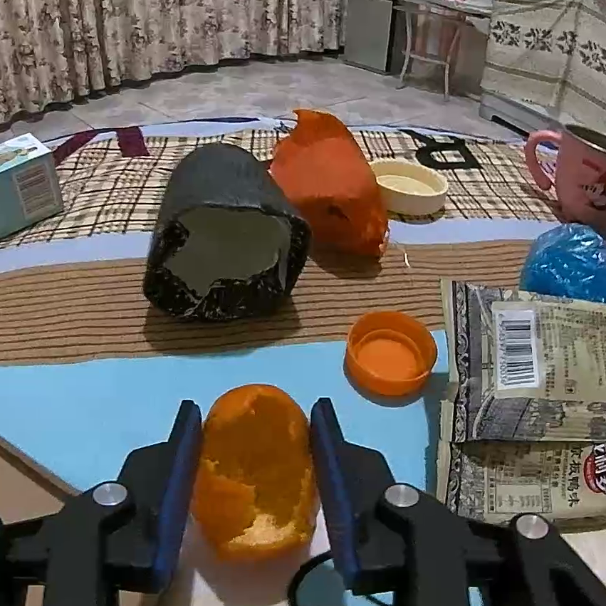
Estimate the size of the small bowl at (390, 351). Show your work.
Physical size ≈ 4.0 cm
Opposite edges: (348, 334), (429, 373)
Apparent size = sqrt((429 - 348)^2 + (373 - 334)^2) = 90 px
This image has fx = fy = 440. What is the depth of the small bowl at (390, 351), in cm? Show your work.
Distance = focal length * physical size / apparent size = 440 * 4.0 / 90 = 19.6 cm
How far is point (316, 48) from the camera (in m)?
2.552
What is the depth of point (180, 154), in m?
0.342
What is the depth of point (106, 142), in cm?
34.9
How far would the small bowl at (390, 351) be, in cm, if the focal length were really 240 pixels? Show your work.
Distance = focal length * physical size / apparent size = 240 * 4.0 / 90 = 10.7 cm
